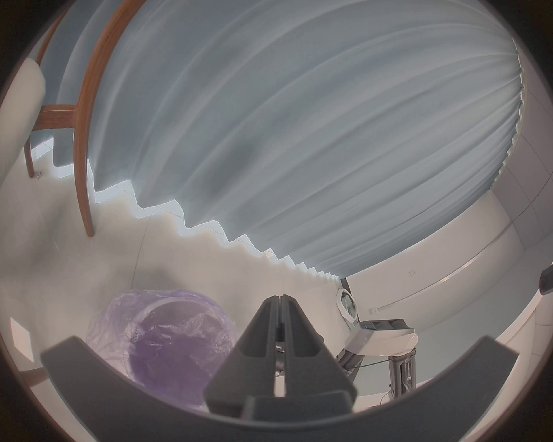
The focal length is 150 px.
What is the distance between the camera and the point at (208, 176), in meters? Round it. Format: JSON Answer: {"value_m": 0.44}
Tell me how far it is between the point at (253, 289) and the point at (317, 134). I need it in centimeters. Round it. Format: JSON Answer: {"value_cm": 72}
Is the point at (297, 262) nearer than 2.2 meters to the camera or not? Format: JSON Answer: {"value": true}
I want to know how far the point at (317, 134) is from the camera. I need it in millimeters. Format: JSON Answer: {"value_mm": 406}
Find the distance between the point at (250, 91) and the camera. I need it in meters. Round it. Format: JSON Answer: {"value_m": 0.26}
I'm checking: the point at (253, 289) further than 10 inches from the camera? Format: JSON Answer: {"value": true}
